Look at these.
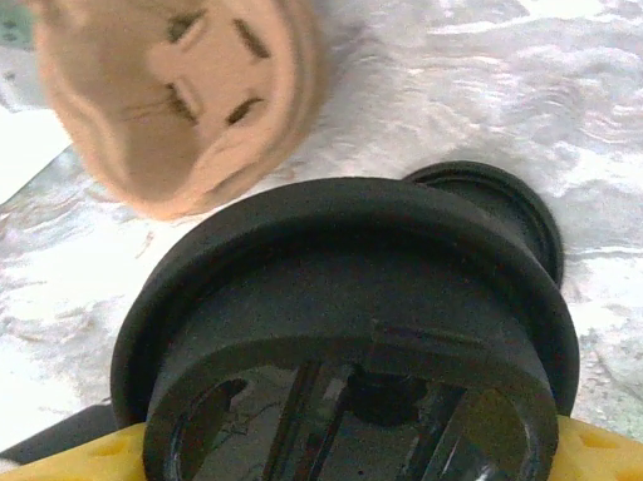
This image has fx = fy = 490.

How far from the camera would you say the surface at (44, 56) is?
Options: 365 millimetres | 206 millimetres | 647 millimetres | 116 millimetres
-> 206 millimetres
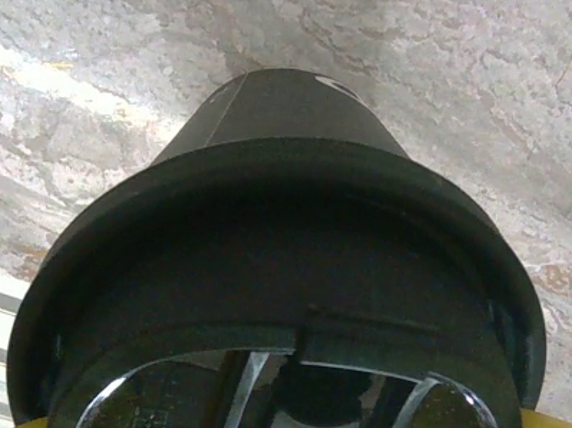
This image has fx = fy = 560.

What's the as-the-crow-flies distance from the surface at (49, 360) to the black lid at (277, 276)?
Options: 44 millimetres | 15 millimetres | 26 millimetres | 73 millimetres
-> 44 millimetres
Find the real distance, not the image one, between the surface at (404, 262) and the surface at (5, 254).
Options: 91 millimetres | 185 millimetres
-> 185 millimetres
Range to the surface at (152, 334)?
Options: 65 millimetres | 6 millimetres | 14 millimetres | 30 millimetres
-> 65 millimetres
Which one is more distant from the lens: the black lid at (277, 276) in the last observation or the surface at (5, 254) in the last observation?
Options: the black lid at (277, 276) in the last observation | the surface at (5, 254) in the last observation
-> the surface at (5, 254) in the last observation
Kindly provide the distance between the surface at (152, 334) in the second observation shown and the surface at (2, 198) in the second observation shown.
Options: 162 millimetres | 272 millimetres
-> 162 millimetres
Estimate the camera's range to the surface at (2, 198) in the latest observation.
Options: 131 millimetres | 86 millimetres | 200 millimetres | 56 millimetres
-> 200 millimetres
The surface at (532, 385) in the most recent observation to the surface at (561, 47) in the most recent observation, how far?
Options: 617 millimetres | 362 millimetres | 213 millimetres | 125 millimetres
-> 125 millimetres
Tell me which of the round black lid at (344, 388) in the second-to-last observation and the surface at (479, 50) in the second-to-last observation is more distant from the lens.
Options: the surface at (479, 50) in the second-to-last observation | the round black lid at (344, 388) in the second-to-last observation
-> the surface at (479, 50) in the second-to-last observation
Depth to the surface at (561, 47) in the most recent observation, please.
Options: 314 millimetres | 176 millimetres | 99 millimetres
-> 176 millimetres
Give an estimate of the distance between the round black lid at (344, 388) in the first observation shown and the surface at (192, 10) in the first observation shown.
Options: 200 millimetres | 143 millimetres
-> 200 millimetres
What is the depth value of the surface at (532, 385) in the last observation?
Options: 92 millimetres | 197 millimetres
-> 92 millimetres
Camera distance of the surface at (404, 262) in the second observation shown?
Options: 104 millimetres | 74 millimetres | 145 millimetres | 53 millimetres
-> 74 millimetres
